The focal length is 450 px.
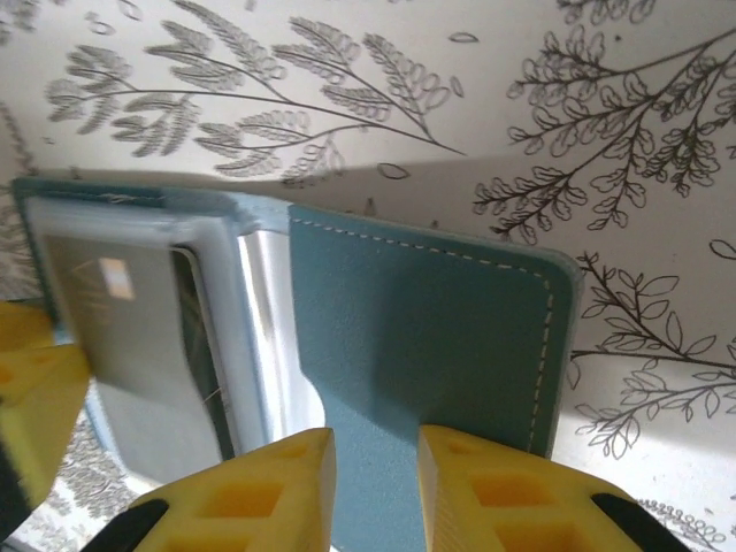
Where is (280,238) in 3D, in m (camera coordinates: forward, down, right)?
(0.105, -0.009, -0.021)

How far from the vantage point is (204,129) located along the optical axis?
105 millimetres

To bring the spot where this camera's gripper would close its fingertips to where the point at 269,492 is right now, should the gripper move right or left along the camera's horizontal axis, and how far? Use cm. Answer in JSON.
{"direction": "left", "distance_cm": 1.7}

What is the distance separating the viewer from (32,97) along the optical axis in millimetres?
121

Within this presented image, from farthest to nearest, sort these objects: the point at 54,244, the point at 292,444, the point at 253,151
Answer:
the point at 54,244 → the point at 253,151 → the point at 292,444

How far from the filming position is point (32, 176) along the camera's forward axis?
0.433 feet

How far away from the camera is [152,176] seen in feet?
0.380

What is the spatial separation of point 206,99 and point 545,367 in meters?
0.092

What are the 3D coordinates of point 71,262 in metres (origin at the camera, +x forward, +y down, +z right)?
(0.123, -0.004, -0.083)

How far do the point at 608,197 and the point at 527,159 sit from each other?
16 millimetres

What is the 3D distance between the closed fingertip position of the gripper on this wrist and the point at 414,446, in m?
0.011

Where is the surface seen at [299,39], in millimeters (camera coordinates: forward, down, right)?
(89, -47, -14)

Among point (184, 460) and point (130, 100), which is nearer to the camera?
point (130, 100)

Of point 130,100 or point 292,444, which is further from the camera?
point 130,100

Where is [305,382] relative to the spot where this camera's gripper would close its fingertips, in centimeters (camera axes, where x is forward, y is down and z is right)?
(2.1, -0.9, -1.8)

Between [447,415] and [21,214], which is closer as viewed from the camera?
[447,415]

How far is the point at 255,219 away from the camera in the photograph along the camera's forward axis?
10.7 centimetres

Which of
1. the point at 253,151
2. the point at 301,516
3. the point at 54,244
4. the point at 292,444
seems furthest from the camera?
the point at 54,244

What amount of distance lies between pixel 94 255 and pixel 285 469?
8.3 centimetres

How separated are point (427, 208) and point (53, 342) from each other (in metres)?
0.137

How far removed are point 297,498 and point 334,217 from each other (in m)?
0.054

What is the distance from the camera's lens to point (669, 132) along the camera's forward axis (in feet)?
0.240

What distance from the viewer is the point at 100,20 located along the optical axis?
0.104 metres

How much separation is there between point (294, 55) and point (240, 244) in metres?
0.044

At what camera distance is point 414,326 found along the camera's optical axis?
0.297 feet

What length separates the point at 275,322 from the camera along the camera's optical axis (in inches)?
4.52

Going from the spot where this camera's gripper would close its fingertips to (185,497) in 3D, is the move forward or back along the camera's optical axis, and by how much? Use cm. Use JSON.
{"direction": "back", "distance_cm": 2.9}
